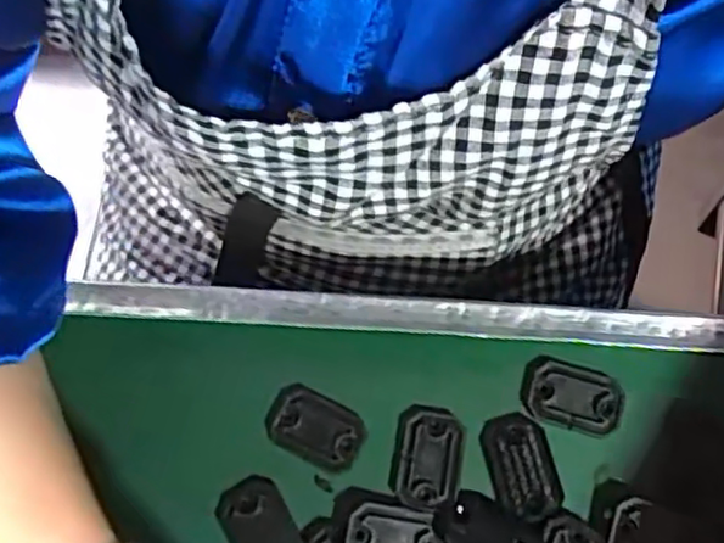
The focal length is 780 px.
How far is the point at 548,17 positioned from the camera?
0.235 m

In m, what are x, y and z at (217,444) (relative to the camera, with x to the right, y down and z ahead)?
(-0.064, 0.077, 0.367)

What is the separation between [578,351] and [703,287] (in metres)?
0.759

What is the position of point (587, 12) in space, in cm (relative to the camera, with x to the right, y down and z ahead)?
(7.0, -8.0, 23.3)

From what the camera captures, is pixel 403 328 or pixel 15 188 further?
pixel 403 328

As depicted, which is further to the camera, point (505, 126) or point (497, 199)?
point (497, 199)

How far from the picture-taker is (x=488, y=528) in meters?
0.337

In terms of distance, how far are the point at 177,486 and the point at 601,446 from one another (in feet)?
0.618

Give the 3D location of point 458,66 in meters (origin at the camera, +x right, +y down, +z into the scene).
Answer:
(0.030, -0.063, 0.234)

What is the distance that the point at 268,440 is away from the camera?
1.215 ft

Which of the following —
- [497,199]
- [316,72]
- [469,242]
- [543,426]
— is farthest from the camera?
[469,242]

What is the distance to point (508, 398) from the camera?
0.363 meters

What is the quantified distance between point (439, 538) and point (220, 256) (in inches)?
9.31

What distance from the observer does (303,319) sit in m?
0.381

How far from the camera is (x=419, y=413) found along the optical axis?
36.2 cm

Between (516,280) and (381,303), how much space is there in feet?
0.476

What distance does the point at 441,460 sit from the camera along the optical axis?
35.4cm

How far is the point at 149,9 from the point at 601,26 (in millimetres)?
143

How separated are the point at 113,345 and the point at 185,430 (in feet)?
0.163

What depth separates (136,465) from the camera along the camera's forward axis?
0.356m

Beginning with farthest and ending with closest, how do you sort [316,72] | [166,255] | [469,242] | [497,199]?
[166,255], [469,242], [497,199], [316,72]

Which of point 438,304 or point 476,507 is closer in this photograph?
point 476,507

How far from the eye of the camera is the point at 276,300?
385 mm
